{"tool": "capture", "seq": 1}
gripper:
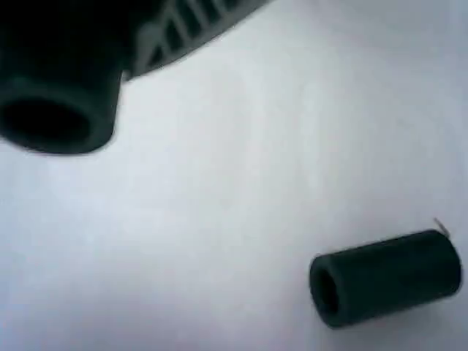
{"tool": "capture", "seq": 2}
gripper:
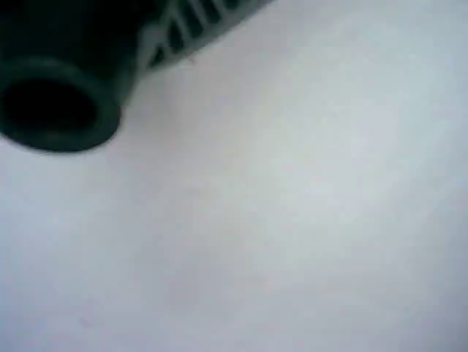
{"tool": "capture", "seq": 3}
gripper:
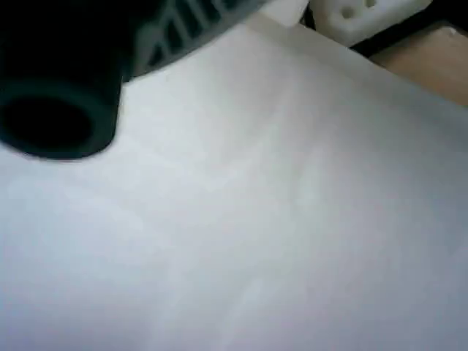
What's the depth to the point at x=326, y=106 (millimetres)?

about 201 millimetres

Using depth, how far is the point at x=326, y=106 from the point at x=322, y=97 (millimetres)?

about 6 millimetres

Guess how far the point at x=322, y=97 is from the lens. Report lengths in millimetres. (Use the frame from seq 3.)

about 200 millimetres

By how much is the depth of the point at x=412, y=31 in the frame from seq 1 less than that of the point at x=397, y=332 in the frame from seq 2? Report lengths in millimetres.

37 millimetres

